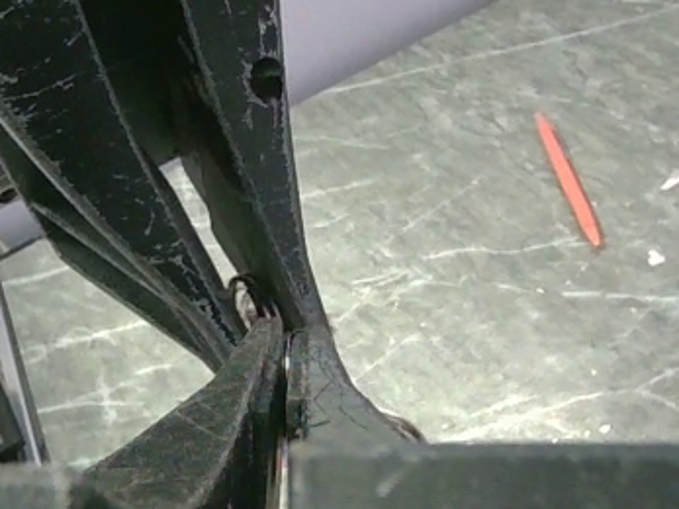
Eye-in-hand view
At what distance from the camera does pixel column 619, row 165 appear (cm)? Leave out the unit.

59.5

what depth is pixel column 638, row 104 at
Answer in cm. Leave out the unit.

62.9

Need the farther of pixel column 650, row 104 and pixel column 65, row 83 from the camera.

pixel column 650, row 104

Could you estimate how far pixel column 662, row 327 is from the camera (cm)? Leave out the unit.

50.4

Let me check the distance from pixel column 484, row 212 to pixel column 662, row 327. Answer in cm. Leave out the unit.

15.6

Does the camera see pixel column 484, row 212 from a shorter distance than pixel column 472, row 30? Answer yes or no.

yes

